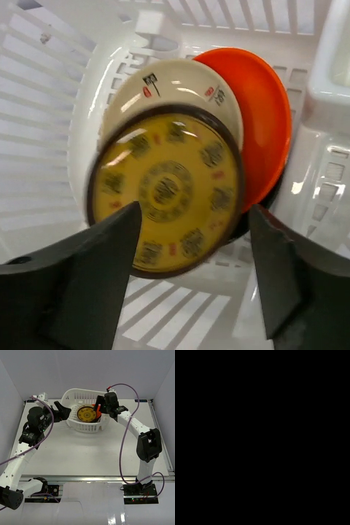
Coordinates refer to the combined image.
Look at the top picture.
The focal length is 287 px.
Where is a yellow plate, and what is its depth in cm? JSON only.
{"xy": [166, 192], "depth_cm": 23.1}
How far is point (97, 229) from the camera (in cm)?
10.4
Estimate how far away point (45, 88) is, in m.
0.340
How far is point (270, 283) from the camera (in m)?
0.108
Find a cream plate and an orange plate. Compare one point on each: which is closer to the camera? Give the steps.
Cream plate: pixel (181, 83), depth ≈ 26.2 cm
Orange plate: pixel (268, 124), depth ≈ 23.1 cm
Depths: 23.1 < 26.2
Answer: orange plate
